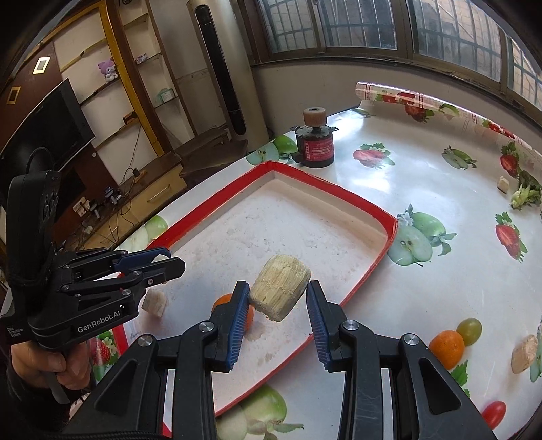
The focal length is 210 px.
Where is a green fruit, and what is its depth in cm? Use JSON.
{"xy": [411, 246], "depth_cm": 19.1}
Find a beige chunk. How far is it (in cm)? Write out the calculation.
Pixel: (279, 286)
Opposite edges: (262, 312), (297, 258)
Apparent size = √((297 - 262)² + (312 - 258)²) = 64 px
True size ≈ 3.6 cm
Distance = focal length × true size / apparent size = 210 × 3.6 / 64 = 11.8 cm
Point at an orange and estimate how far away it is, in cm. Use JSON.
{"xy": [439, 346], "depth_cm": 10.4}
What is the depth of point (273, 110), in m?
1.81
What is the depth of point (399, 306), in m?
0.16
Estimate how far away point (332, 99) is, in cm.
126.5
